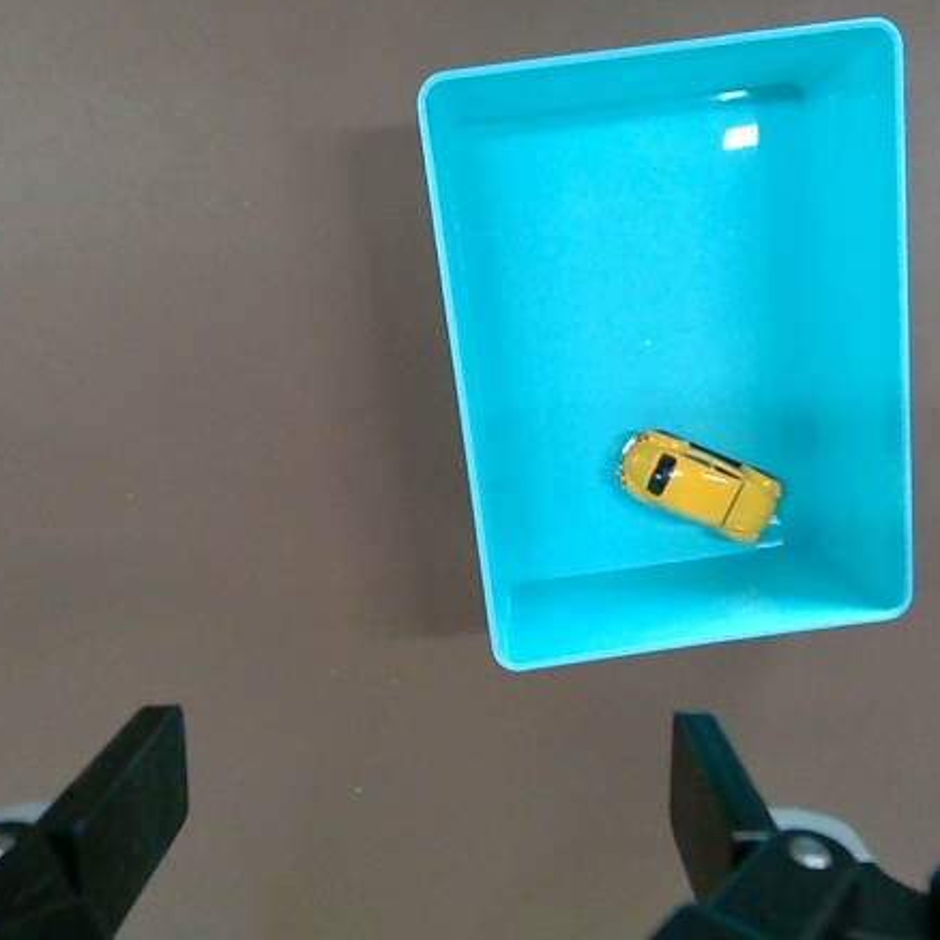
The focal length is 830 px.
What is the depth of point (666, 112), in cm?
50.3
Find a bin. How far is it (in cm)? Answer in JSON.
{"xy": [593, 340], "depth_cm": 53.2}
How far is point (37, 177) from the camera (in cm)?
50.1
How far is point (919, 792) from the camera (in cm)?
60.6
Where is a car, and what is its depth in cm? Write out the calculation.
Location: (698, 486)
Endpoints: (624, 453), (774, 517)
Apparent size = sqrt((774 - 624)^2 + (517 - 453)^2) = 163 px
Physical size: about 10.5 cm
Distance = focal length * physical size / apparent size = 830 * 10.5 / 163 = 53.5 cm
